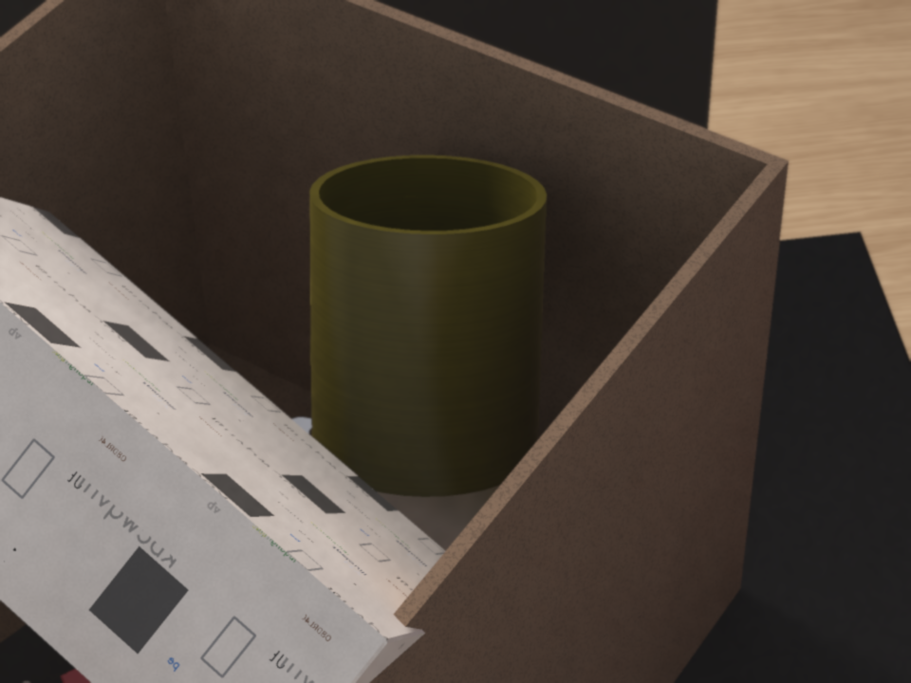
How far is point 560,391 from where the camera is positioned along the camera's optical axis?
2.891ft

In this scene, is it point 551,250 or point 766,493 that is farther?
point 766,493

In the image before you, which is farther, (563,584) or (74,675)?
(74,675)

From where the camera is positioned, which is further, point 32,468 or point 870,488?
point 870,488

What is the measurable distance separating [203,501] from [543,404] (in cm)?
30.7

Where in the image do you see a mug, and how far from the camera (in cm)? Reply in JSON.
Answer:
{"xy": [426, 321], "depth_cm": 74.3}

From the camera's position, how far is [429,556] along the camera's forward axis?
2.385ft

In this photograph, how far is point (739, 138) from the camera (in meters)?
2.46

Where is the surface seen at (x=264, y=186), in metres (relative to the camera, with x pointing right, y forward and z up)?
(-0.075, 0.906, 0.061)

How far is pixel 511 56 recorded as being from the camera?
78.7cm

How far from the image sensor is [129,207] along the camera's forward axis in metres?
0.90

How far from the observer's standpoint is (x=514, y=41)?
1344mm

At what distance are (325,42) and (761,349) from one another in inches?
7.51

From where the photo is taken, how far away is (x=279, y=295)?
0.95 meters

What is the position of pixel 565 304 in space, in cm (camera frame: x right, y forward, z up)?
(4.0, 84.8, 1.3)

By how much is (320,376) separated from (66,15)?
0.16m

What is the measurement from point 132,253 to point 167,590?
33.2cm

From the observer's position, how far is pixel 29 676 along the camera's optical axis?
0.81m
